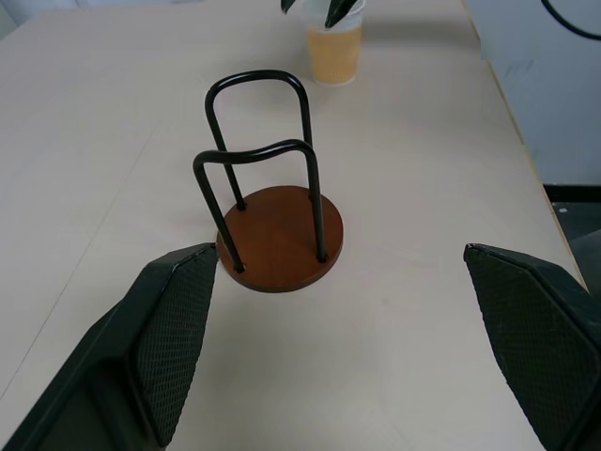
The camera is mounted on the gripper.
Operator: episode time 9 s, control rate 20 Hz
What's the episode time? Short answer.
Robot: 9 s
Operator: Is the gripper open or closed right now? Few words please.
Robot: It's open
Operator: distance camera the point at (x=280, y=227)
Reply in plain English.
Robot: Looking through the camera, the point at (x=280, y=227) is about 29.6 centimeters away.
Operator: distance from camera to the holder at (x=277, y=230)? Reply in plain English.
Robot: The distance between the lens and the holder at (x=277, y=230) is 29.5 centimeters.
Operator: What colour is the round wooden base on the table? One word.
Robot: Brown
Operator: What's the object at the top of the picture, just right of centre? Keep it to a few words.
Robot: A cup, partly orange
